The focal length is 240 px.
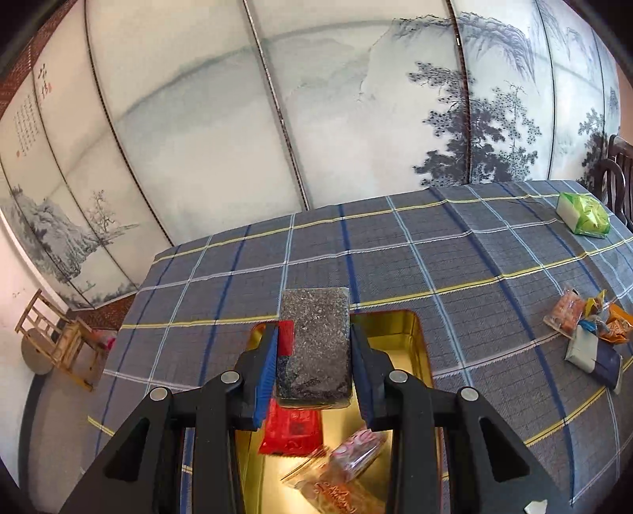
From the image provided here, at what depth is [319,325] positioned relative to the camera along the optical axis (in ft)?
0.372

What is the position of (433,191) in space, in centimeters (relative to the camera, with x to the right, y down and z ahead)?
(26.2, -17.0, 47.5)

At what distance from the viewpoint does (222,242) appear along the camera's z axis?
519mm

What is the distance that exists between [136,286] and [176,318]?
939 mm

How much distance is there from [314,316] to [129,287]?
4.405 ft

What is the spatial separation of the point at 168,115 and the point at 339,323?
2.290ft

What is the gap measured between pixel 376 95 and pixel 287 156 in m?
0.279

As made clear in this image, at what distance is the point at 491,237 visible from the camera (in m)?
0.334

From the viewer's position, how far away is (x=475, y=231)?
35.3cm

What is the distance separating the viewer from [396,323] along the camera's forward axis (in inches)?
9.57

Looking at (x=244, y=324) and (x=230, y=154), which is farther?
(x=230, y=154)

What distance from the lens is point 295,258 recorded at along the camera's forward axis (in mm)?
412

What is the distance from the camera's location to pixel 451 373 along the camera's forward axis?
0.210 m

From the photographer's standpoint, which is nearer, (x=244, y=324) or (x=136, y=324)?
(x=244, y=324)

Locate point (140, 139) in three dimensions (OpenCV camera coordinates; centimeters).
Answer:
(-51.2, -37.8, 50.2)

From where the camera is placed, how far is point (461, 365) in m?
0.212

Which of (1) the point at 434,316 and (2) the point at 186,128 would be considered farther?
(2) the point at 186,128

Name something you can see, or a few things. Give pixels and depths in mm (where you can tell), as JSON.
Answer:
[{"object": "red packet", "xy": [293, 429], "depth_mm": 195}, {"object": "small wooden chair", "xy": [59, 336]}, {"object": "gold tin box", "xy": [415, 348]}]
